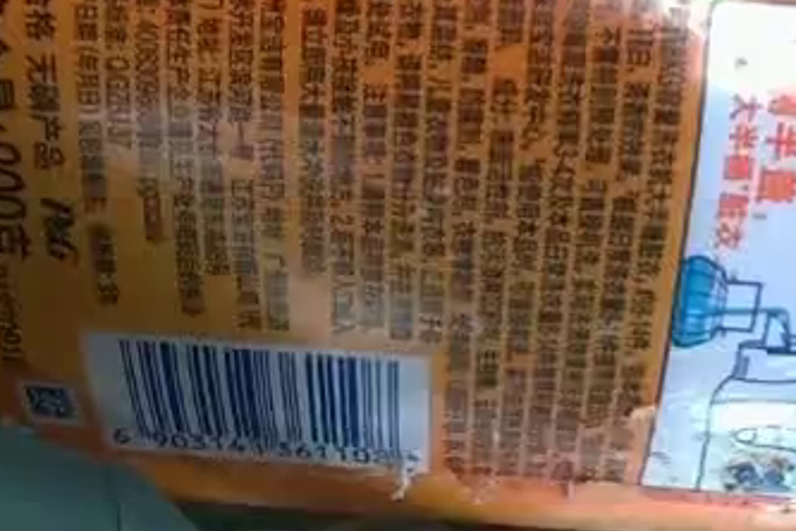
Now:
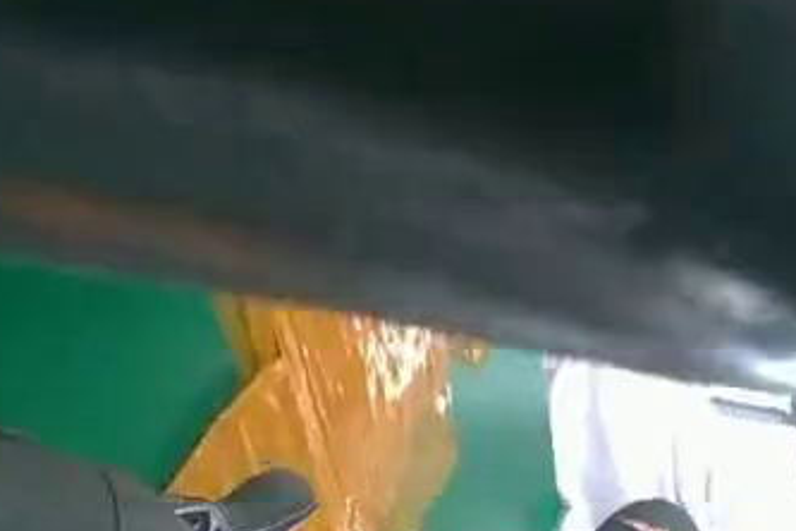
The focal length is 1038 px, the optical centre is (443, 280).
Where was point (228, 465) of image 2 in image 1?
out of view
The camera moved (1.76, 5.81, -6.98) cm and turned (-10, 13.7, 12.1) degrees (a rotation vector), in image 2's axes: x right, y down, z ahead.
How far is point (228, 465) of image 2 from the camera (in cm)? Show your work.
Same point in image 1: out of view, so can't triangulate
Depth by eye ≈ 46.7 cm
